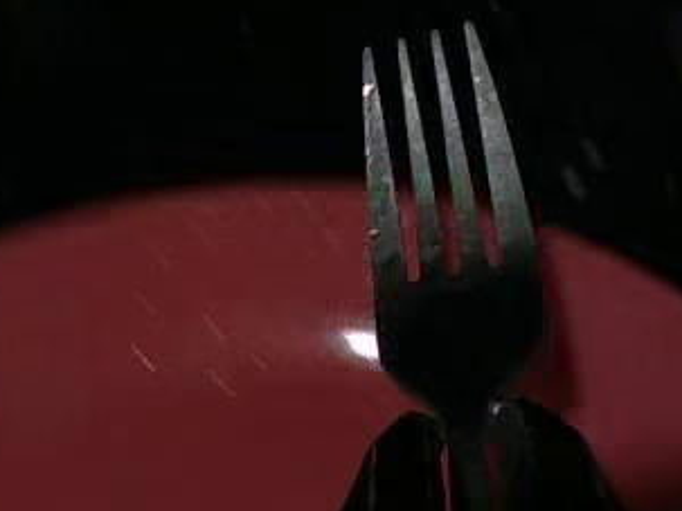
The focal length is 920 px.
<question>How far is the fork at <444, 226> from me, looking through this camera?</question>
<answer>The camera is 15 cm from the fork at <444, 226>.</answer>
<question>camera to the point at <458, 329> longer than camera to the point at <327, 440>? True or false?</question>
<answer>False.</answer>
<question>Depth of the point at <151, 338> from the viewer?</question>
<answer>I'd estimate 18 cm.</answer>
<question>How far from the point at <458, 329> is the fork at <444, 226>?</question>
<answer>About 3 cm, straight-line.</answer>
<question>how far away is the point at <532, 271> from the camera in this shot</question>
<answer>The depth is 13 cm.</answer>
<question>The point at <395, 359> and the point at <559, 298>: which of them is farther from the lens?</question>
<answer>Probably the point at <559, 298>.</answer>
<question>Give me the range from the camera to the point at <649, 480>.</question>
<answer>It's roughly 14 cm from the lens.</answer>
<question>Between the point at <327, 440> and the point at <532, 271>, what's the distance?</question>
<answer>approx 5 cm</answer>
